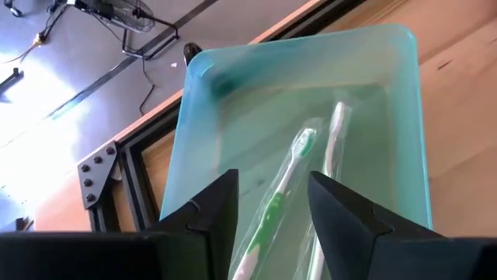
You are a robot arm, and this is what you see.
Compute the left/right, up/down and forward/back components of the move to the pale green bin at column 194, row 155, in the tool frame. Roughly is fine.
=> Go 3 inches left, 2 inches down and 6 inches forward.
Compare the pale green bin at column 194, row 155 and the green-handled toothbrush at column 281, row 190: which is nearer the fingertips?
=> It would be the green-handled toothbrush.
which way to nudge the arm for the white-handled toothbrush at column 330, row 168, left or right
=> Right, judging by the image.
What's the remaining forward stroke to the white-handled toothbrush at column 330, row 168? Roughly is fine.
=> 4 inches forward.
